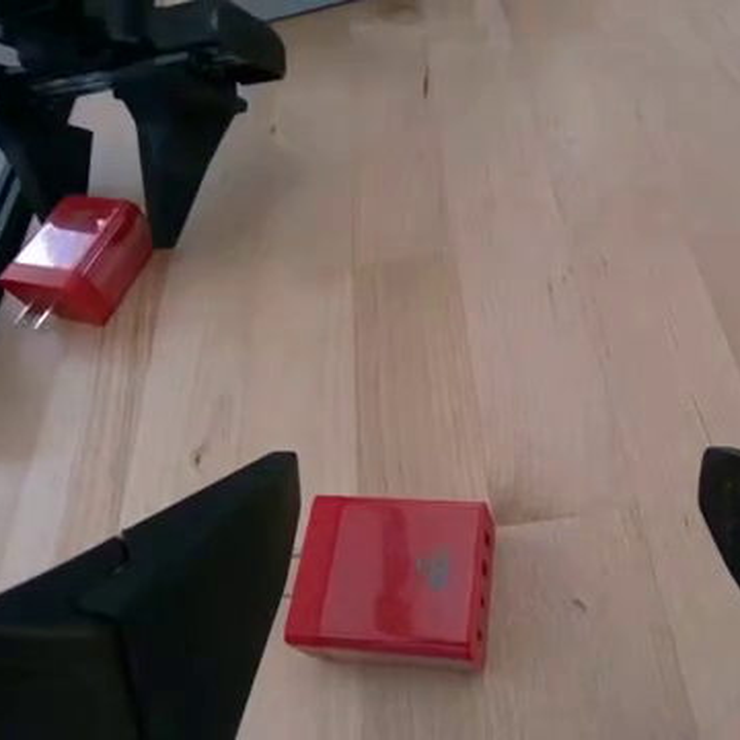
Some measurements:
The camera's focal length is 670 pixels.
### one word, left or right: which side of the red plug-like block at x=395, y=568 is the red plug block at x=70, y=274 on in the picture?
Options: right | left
left

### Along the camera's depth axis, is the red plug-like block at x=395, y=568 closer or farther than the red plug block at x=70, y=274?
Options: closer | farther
closer

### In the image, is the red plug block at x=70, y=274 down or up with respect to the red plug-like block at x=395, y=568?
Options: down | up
up

